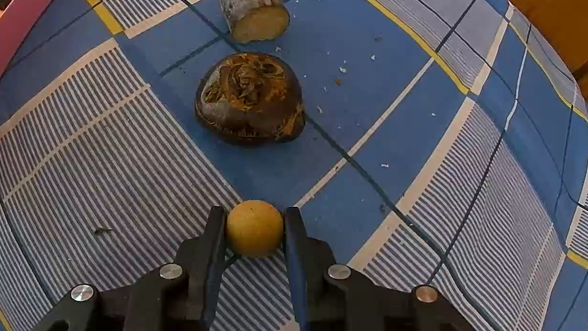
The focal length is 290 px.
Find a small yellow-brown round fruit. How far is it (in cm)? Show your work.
Pixel: (253, 225)
Opposite edges: (254, 200), (254, 257)
Size in pixels = 257 - 200 = 57 px
Real size ≈ 2.2 cm
Depth = focal length × real size / size in pixels = 290 × 2.2 / 57 = 11.2 cm
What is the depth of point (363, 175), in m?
0.138
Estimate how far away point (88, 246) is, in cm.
11.1
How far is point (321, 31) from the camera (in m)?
0.170
